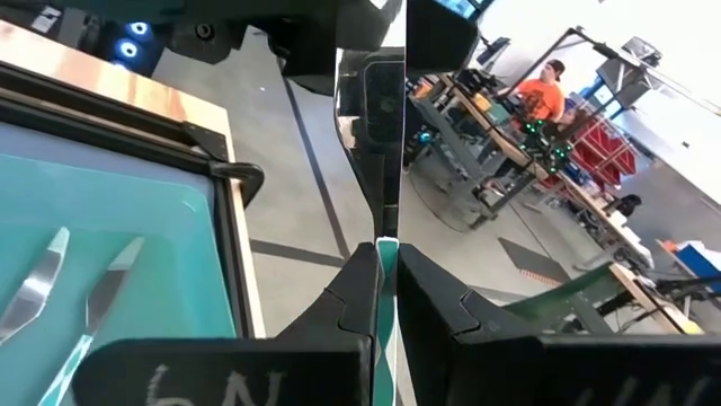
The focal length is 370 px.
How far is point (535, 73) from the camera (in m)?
3.649
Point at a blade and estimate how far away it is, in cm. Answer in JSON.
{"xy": [101, 298], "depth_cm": 29.5}
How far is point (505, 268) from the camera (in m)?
3.237
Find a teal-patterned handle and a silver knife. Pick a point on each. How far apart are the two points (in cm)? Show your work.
Teal-patterned handle: at (61, 387), depth ≈ 23.8 cm
Silver knife: at (26, 306), depth ≈ 26.1 cm
Difference in the image plane ≈ 6.4 cm
Depth difference = 26.1 - 23.8 = 2.3 cm
Straight-line distance = √(difference in the image plane² + depth difference²) = √(6.4² + 2.3²) = 6.8 cm
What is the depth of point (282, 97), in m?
2.984
